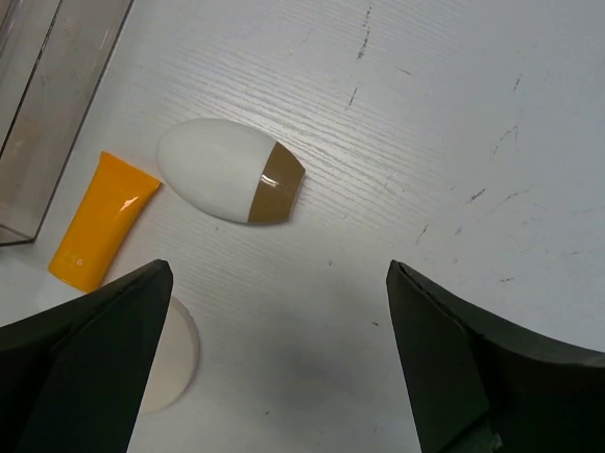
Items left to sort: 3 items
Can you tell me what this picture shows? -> It shows a white rounded object with a brown end, an orange tube-like item and a pale round object on a scuffed pale surface, with two dark gripper fingers in the foreground.
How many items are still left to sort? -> There are 3 items left to sort.
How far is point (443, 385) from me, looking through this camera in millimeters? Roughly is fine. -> 97 mm.
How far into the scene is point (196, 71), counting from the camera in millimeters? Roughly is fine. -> 281 mm.
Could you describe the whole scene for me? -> Two dark gripper fingers reach in from the bottom corners over a pale, scuffed surface. Between and beyond them lie a white rounded object with a brown end and an orange tube-like item, while a pale round object is partly hidden behind the left finger. Part of a clear, box-like container is visible at the upper left.
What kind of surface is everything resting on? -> The things are on a pale, smooth surface with dark scuff marks.
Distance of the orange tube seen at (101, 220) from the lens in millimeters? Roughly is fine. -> 270 mm.
